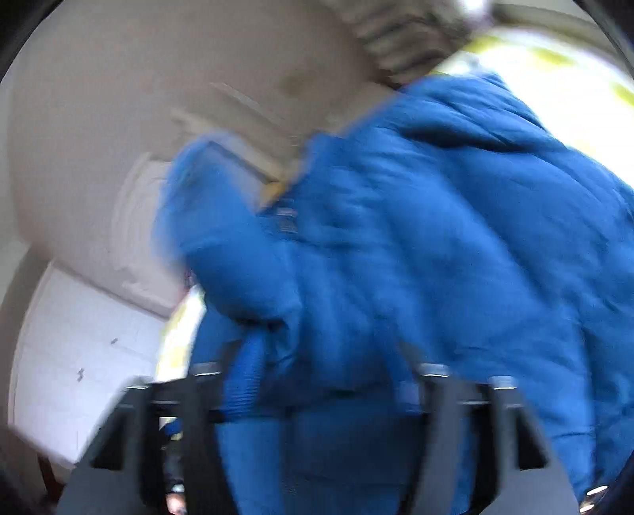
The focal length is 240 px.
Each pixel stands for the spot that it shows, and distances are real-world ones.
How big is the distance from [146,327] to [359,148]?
2434 millimetres

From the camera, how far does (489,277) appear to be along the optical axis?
0.088 m

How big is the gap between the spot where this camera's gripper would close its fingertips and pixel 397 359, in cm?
5.4

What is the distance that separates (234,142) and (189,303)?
0.711m

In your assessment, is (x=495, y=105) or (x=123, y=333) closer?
(x=495, y=105)

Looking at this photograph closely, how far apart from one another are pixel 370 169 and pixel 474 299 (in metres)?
0.119

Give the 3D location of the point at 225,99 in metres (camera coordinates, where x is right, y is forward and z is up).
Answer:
(-0.372, 0.780, 0.657)

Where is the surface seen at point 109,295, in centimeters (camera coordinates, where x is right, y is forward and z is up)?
(-195.7, 168.5, -30.7)

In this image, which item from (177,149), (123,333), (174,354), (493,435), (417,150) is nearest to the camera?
(493,435)

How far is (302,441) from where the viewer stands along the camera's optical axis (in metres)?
0.124

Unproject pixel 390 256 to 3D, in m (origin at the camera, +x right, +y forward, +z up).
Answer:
(0.041, 0.135, 0.003)

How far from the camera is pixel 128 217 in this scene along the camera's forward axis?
1.103 metres

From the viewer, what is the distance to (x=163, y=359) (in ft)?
1.529

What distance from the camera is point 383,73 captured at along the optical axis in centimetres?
73.7

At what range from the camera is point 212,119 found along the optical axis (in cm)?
83.4

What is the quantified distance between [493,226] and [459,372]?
0.068 metres

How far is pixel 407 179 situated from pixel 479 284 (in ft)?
0.268

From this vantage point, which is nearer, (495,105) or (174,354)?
(495,105)

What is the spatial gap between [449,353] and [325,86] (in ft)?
3.290

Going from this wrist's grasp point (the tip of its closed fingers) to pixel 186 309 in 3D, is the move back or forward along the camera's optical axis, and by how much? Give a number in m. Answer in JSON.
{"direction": "forward", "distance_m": 0.382}

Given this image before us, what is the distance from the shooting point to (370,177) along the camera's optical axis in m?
0.169

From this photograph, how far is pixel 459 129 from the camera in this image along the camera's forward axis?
0.116 meters

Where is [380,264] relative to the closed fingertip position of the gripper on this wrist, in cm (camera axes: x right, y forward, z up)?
(3.4, 0.7, 3.6)

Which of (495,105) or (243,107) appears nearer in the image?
(495,105)

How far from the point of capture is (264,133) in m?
0.911

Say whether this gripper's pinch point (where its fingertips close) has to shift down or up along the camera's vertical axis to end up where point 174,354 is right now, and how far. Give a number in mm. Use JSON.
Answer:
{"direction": "down", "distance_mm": 170}

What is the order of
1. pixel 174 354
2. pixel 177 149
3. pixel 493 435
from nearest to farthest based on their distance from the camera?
pixel 493 435
pixel 174 354
pixel 177 149
